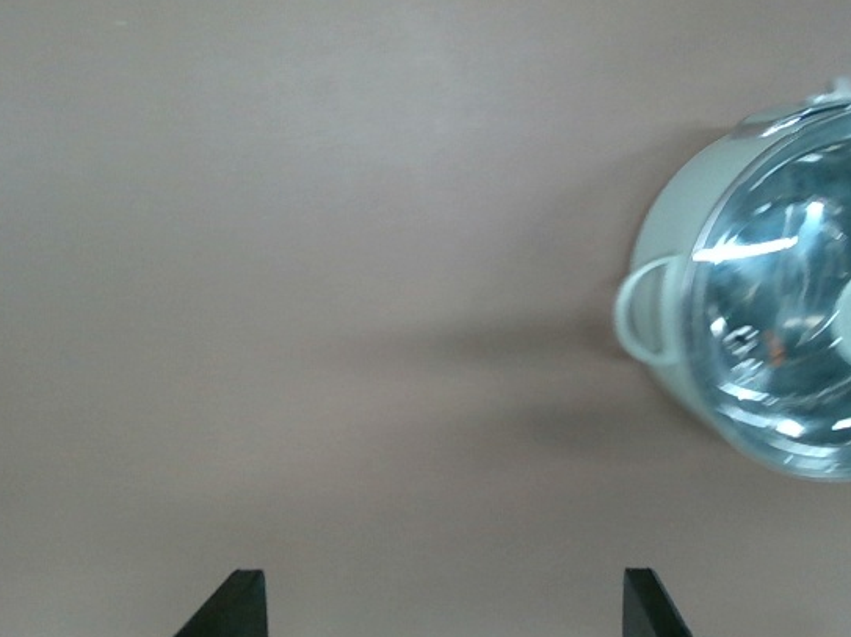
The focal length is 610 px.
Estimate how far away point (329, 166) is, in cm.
47.1
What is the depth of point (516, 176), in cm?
48.0
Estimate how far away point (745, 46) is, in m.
0.46
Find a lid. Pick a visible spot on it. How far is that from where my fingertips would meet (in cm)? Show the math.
Where the fingertips would meet: at (446, 582), depth ≈ 16.4 cm
Lid: at (832, 284), depth ≈ 38.2 cm
Forward = object depth - fingertip depth = 38.2 - 16.4 = 21.8 cm
Right of the fingertips ≈ 23.1 cm
Down from the fingertips ≈ -10.6 cm
Total distance = √(forward² + right² + down²) = √(21.8² + 23.1² + (-10.6)²) = 33.5 cm
